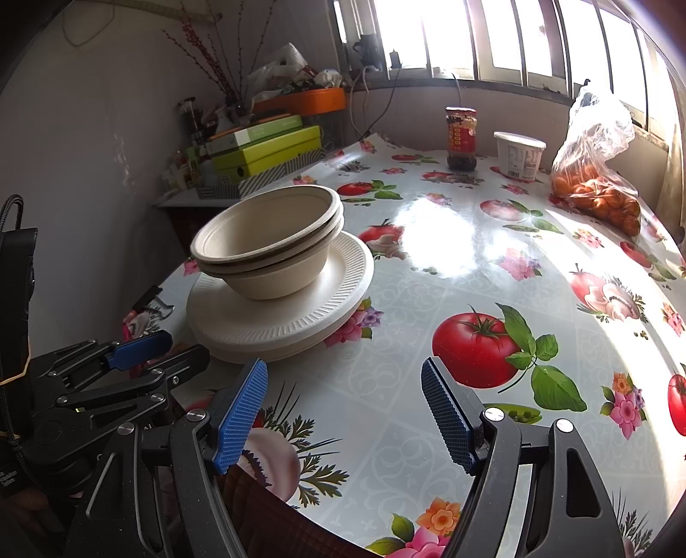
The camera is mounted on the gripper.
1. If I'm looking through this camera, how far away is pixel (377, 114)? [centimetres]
68.8 centimetres
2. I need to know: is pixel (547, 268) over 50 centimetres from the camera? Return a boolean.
false
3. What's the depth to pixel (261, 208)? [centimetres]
25.2 centimetres
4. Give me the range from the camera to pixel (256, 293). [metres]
0.194 metres
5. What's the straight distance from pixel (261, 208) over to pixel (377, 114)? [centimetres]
67.0 centimetres
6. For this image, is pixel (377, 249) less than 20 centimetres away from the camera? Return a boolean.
false
